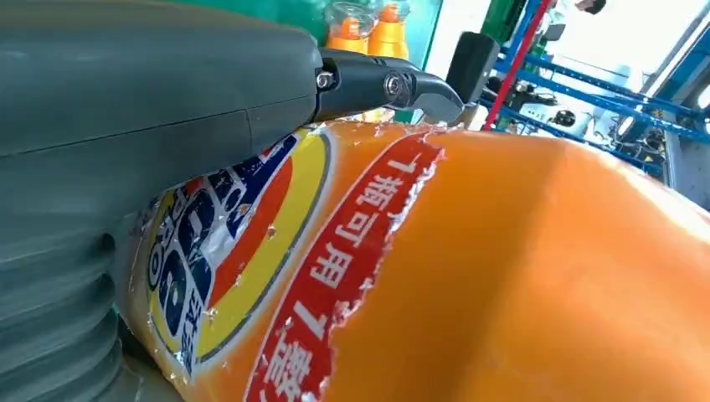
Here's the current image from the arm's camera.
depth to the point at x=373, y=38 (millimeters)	463
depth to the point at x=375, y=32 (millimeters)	460
